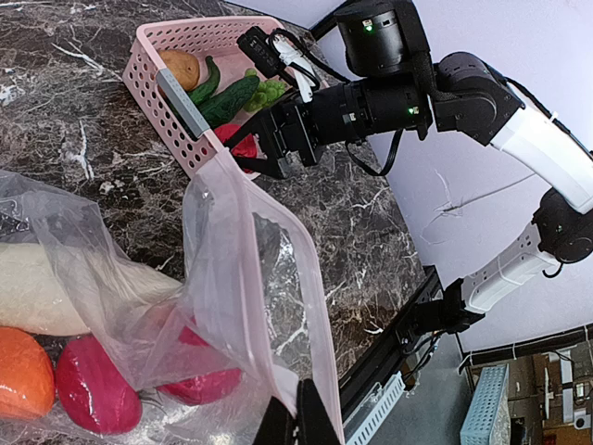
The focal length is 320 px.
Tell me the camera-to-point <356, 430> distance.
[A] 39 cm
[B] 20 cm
A
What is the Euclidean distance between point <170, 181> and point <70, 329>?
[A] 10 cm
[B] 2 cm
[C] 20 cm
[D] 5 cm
C
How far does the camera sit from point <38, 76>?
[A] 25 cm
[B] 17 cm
A
